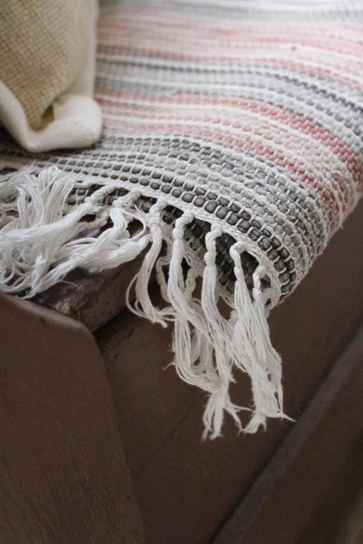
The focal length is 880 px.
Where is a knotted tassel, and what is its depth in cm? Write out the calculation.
Position in the image: (218, 343)
Edge pixels: (212, 225), (219, 434)
Size in pixels = sqrt((219 - 212)**2 + (434 - 225)**2) = 209 px
True size ~ 12.0 cm
Depth = focal length * true size / size in pixels = 880 * 12.0 / 209 = 50.5 cm
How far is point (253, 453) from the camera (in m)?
0.67
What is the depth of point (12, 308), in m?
0.44
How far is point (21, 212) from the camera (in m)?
0.51
